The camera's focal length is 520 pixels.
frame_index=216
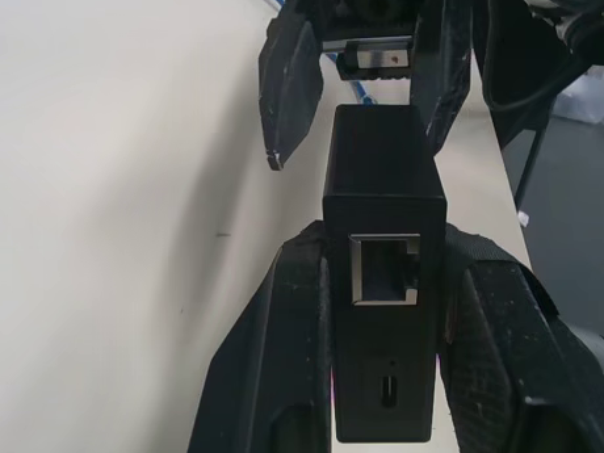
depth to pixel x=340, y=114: 109 mm.
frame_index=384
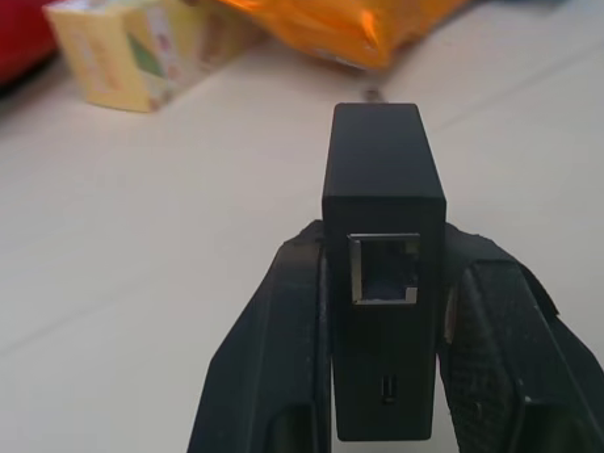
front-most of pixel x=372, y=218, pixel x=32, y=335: Pixel x=372, y=218.
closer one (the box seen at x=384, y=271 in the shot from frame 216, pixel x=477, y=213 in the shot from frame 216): The box seen at x=384, y=271 in the shot from frame 216.
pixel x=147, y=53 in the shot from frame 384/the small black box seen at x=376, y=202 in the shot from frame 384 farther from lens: Pixel x=147, y=53 in the shot from frame 384.
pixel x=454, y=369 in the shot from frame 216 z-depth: 78 mm.
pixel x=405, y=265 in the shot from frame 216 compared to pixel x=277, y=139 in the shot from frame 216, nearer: Pixel x=405, y=265 in the shot from frame 216.
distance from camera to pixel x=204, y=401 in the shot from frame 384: 63 mm.
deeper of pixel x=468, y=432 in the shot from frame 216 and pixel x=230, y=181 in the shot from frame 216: Pixel x=230, y=181 in the shot from frame 216.
